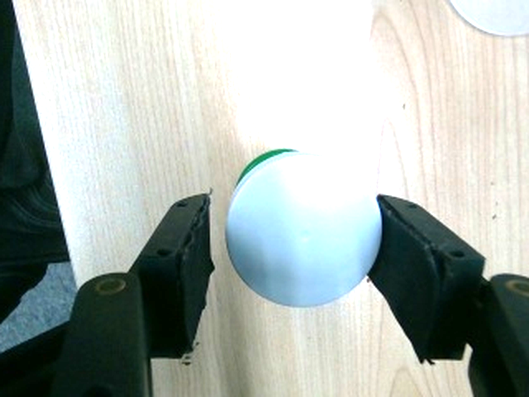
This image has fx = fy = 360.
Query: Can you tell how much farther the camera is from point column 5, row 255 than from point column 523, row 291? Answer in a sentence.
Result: The front-to-back separation from point column 523, row 291 back to point column 5, row 255 is 0.232m.
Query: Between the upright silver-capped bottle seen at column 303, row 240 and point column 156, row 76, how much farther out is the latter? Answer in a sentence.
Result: The range offset of point column 156, row 76 beyond the upright silver-capped bottle seen at column 303, row 240 is 0.052m.
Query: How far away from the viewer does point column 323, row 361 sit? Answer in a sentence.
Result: The camera sees point column 323, row 361 at a depth of 0.160m.
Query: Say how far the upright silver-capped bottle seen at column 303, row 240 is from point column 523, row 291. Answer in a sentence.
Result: As the crow flies, the upright silver-capped bottle seen at column 303, row 240 to point column 523, row 291 is 0.043m.
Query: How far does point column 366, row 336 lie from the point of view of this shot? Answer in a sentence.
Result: The range from the camera to point column 366, row 336 is 0.158m.
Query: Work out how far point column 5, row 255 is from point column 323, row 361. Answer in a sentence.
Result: The straight-line distance between point column 5, row 255 and point column 323, row 361 is 0.279m.
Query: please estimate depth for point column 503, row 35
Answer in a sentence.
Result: Point column 503, row 35 appears at a camera distance of 0.137m.
